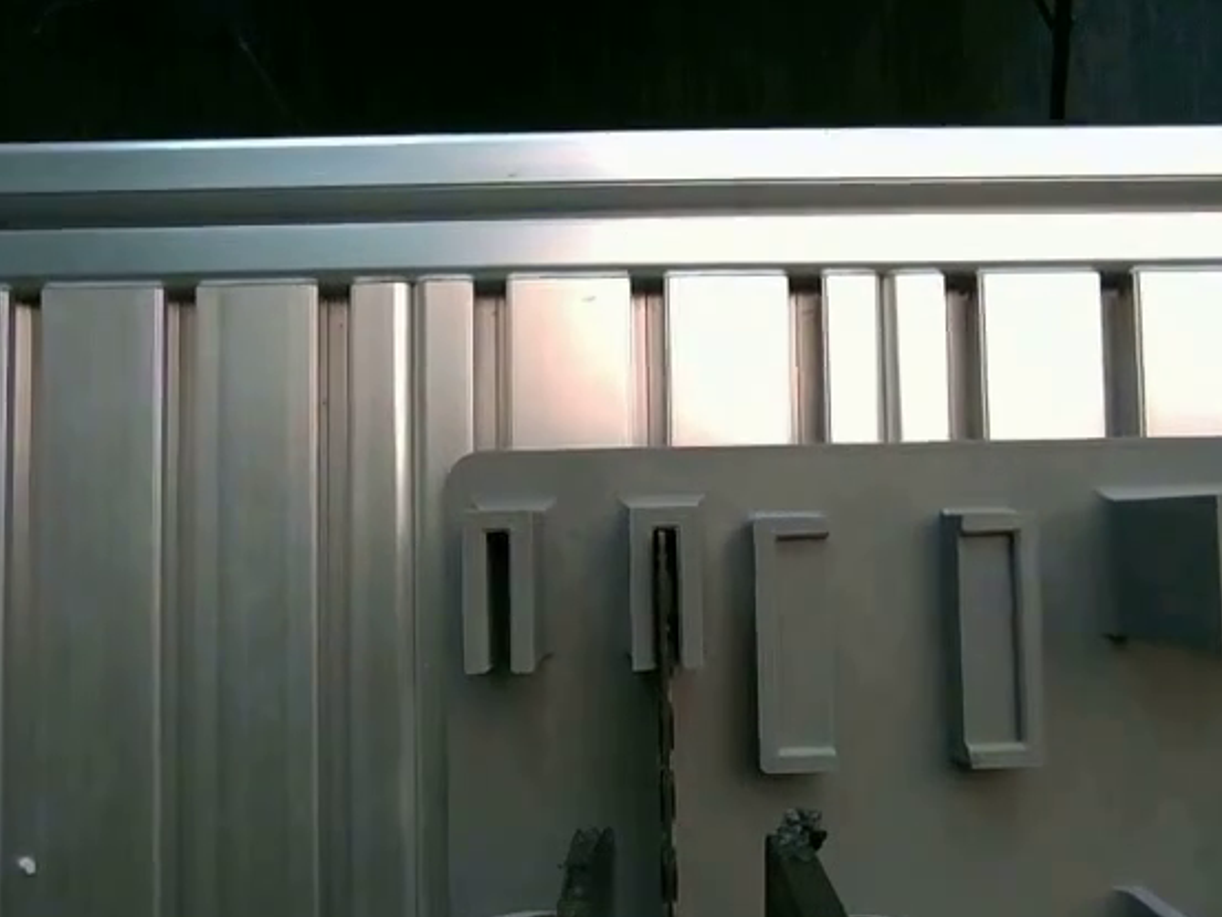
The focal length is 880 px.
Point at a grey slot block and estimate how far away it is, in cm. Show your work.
Location: (988, 544)
Edges: (989, 508), (997, 768)
Apparent size = √((997 - 989)² + (768 - 508)²) = 260 px
True size ≈ 5.9 cm
Depth = focal length · true size / apparent size = 880 · 5.9 / 260 = 20.0 cm
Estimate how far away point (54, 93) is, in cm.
106.9
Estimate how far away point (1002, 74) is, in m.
1.08
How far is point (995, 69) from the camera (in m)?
1.08
